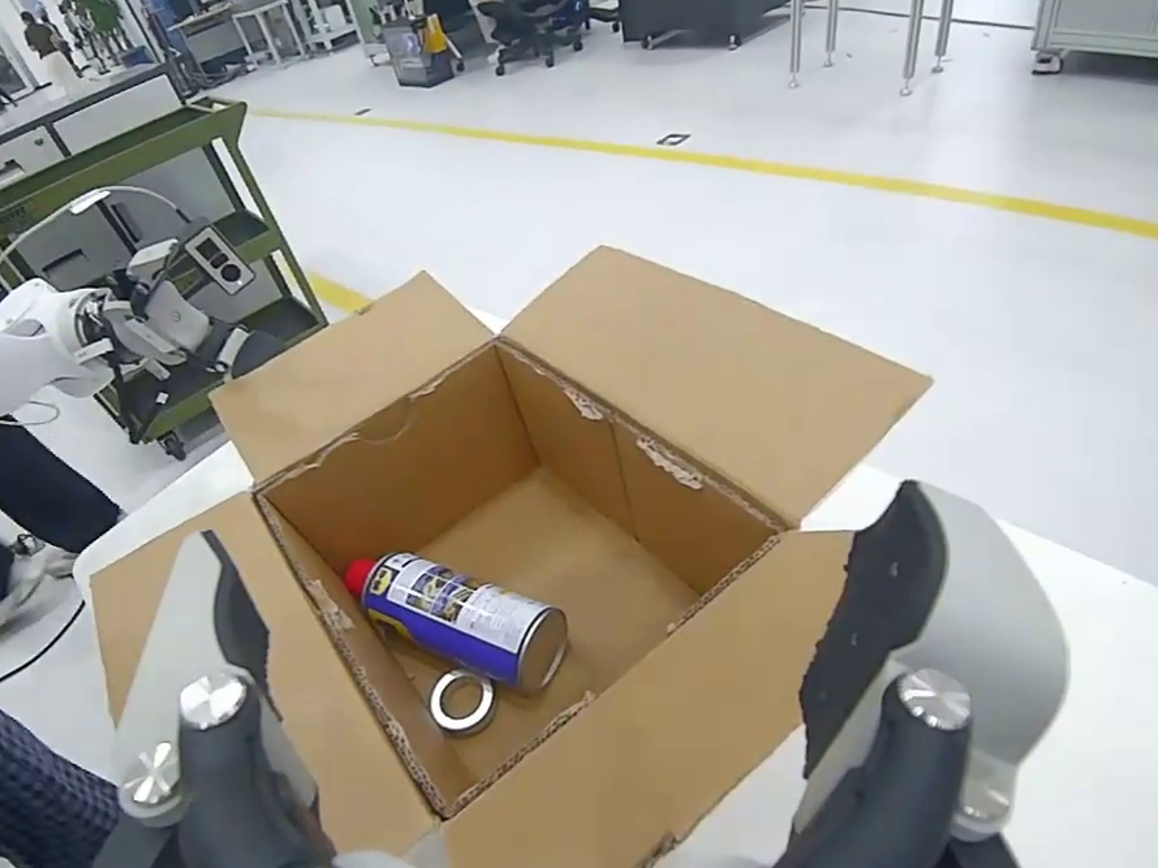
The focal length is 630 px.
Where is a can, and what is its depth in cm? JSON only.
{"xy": [464, 612], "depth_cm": 45.9}
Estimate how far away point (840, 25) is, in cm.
336.9
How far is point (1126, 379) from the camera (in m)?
1.342
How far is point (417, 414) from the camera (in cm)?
51.4
